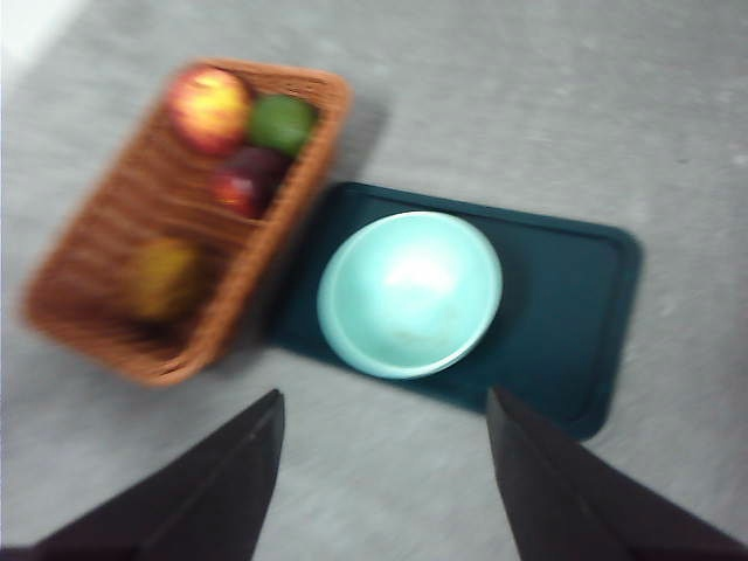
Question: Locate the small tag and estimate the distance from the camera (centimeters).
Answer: I'd need a view that shows the small tag, and this one doesn't.

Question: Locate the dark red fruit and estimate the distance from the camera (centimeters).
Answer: (243, 182), 43.3 centimeters

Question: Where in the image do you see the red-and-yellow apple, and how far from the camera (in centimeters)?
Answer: (209, 109), 47.7 centimeters

